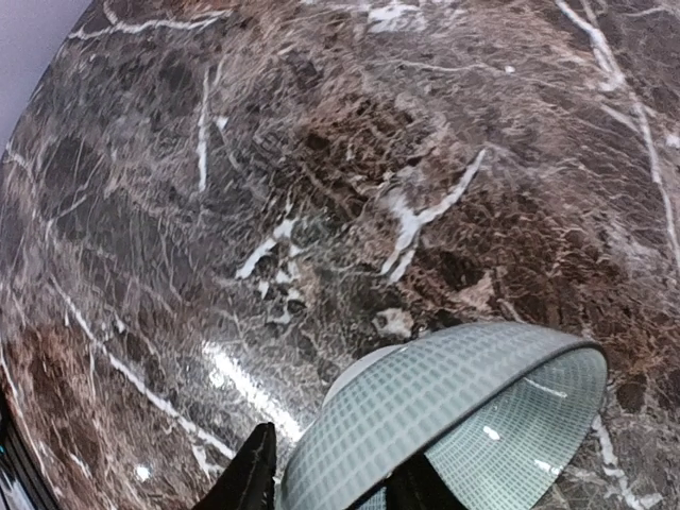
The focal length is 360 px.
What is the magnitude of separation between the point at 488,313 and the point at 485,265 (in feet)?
0.065

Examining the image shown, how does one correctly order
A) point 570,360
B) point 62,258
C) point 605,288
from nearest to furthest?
point 570,360
point 605,288
point 62,258

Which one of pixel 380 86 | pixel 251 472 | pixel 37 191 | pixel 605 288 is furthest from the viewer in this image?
pixel 37 191

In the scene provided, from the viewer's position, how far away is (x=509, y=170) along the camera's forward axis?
139 mm

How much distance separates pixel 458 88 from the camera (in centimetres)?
15.0

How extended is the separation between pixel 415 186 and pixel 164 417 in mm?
183

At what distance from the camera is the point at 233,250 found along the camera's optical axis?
17.8 cm

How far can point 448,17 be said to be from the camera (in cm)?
15.5

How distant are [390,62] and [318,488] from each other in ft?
0.583

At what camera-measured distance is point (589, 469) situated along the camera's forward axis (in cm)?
10.9

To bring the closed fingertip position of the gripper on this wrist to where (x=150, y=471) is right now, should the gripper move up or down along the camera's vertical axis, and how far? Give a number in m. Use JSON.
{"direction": "down", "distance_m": 0.083}

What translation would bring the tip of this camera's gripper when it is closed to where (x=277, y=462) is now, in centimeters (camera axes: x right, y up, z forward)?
(-2.5, -4.8, 6.1)

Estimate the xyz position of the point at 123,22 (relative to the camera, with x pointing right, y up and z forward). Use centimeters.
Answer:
(-19.6, 22.1, 25.9)

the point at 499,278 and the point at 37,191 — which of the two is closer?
the point at 499,278

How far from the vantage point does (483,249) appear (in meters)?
0.139

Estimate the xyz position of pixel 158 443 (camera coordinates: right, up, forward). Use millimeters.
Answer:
(-102, -112, 181)

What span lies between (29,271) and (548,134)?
1.302 ft

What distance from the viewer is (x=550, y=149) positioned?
0.133 m

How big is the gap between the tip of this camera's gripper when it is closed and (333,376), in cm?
5.9

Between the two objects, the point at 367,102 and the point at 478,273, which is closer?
the point at 478,273

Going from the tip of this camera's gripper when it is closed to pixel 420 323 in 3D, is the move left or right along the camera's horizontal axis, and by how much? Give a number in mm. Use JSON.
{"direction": "right", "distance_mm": 36}

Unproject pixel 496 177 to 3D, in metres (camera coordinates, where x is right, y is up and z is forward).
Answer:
(0.070, 0.033, 0.140)

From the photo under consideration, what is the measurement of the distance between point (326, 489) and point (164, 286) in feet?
0.537

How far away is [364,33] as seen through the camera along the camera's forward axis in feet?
0.557

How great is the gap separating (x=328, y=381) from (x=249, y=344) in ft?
0.141

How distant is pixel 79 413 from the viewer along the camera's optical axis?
8.26 inches

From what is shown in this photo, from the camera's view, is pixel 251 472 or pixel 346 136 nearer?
pixel 251 472
